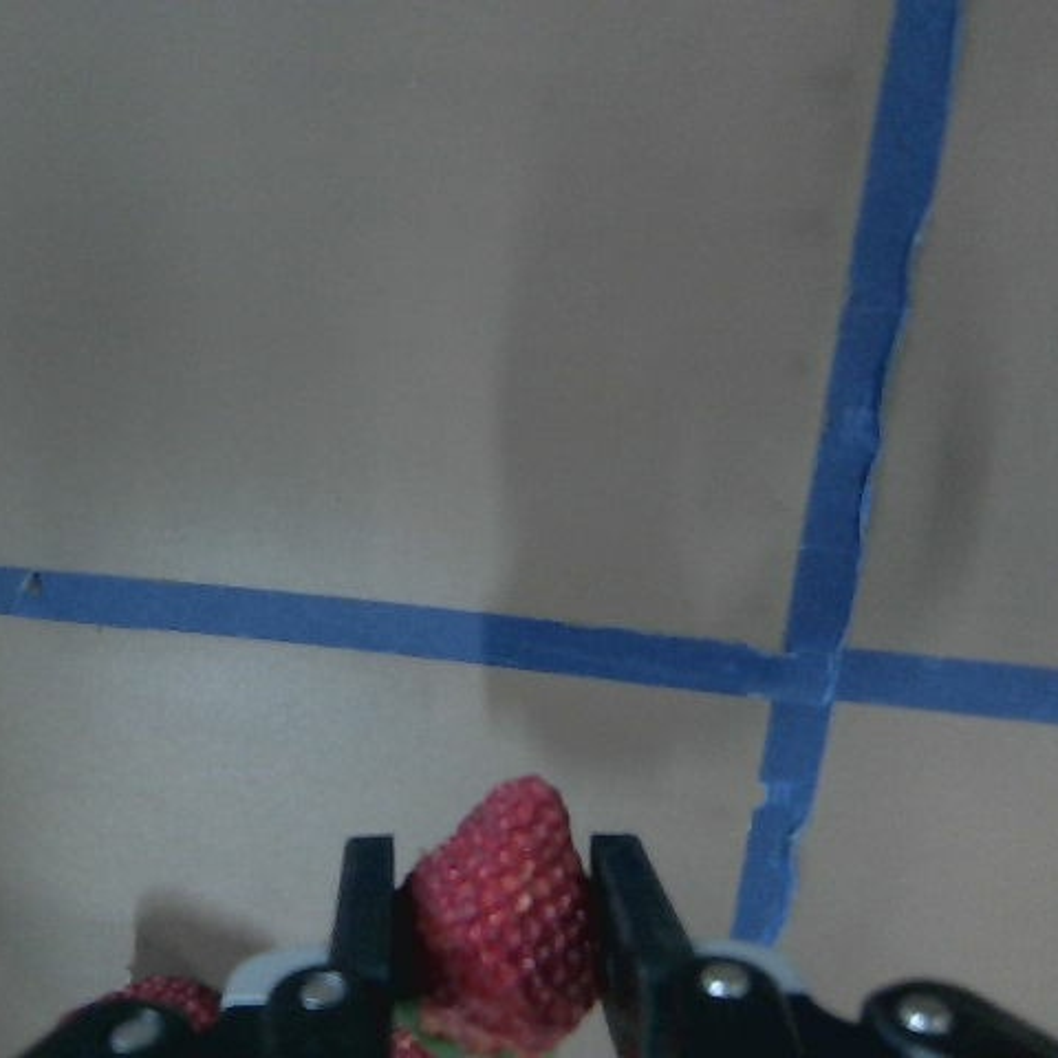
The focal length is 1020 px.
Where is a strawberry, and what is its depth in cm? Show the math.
Location: (503, 915)
Opposite edges: (418, 926), (589, 912)
Size in pixels = sqrt((589 - 418)^2 + (926 - 912)^2) = 172 px
True size: about 2.4 cm
Distance from the camera = focal length * true size / size in pixels = 1020 * 2.4 / 172 = 14.2 cm
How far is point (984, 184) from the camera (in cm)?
14.4
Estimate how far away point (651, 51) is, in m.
0.146
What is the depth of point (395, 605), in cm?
17.8
